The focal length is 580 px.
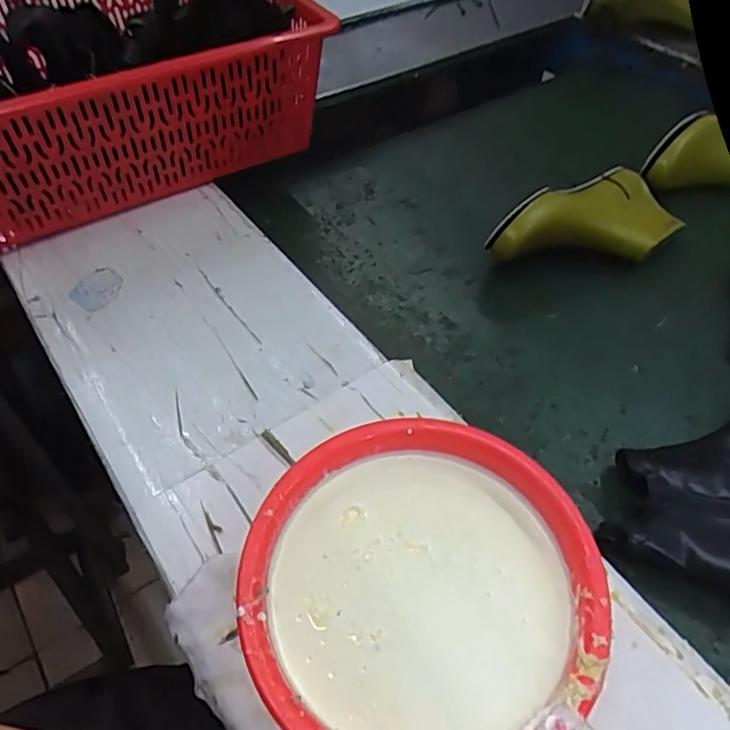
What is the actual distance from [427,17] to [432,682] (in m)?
1.058

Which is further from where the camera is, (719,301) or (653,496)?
(719,301)

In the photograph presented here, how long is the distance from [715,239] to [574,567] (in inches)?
19.68

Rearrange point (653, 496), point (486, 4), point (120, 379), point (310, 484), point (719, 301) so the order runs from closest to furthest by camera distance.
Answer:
point (310, 484) < point (653, 496) < point (120, 379) < point (719, 301) < point (486, 4)

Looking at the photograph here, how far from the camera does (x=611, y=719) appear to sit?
0.324 m

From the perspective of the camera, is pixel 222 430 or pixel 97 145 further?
pixel 97 145

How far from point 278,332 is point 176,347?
3.50 inches

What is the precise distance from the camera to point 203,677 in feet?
1.142

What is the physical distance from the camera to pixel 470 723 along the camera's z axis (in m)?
0.283

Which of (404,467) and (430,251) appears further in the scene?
(430,251)

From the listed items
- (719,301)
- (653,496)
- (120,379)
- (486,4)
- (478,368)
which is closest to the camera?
(653,496)

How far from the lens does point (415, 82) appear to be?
92.1 cm

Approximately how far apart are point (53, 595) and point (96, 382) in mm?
812

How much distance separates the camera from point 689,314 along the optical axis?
0.591m

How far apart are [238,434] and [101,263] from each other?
248 mm

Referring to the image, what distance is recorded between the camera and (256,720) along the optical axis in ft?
1.061

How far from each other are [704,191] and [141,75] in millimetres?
639

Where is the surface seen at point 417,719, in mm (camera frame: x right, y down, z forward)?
(26, 174, 283)

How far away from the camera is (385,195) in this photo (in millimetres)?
718

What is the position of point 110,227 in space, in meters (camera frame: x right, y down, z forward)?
(-0.266, -0.144, 0.601)

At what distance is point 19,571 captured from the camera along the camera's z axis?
107.5cm

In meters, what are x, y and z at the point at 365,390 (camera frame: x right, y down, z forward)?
(0.000, 0.021, 0.474)

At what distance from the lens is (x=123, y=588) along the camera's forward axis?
1116mm
